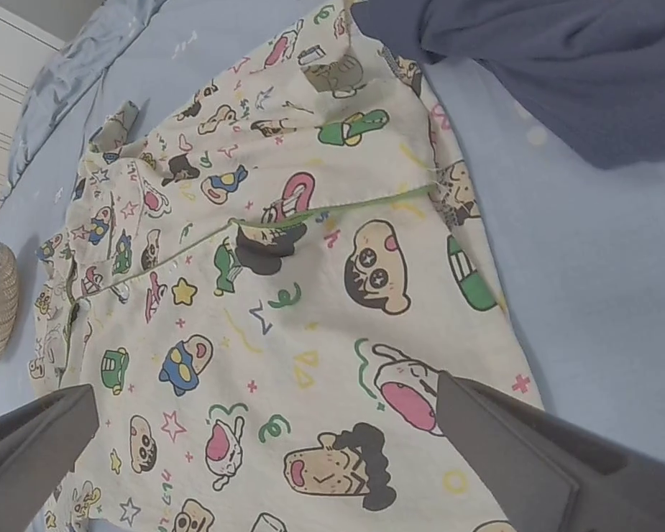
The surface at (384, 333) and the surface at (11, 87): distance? ~1814 millimetres.
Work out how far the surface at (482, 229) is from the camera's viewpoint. ~181 millimetres.
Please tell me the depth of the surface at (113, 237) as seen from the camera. ~389 millimetres.
